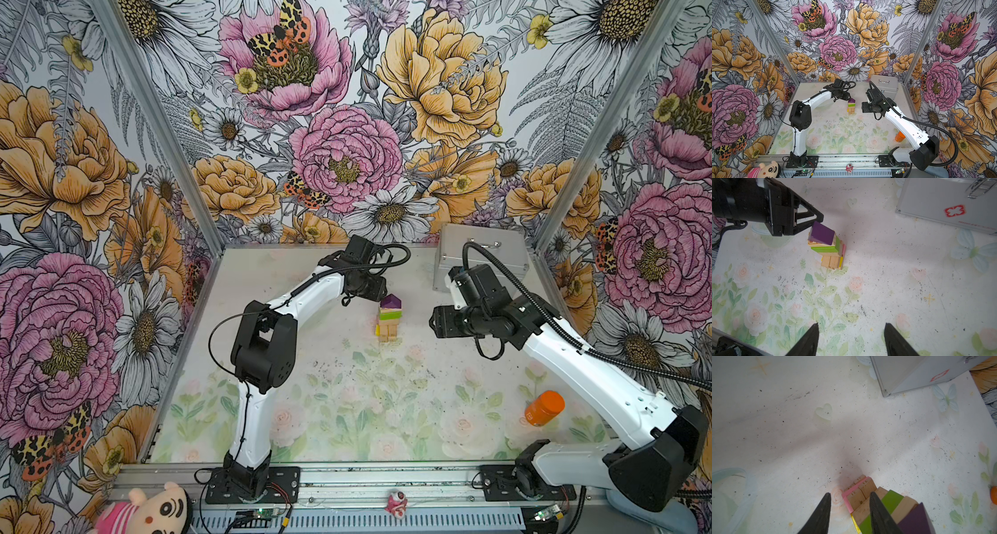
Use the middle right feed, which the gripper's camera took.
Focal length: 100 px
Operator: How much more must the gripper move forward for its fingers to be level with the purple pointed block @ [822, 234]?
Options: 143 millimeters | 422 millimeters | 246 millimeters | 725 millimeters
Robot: 143 millimeters
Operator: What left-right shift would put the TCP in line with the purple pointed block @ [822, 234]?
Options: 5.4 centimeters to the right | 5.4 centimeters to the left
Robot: 5.4 centimeters to the left
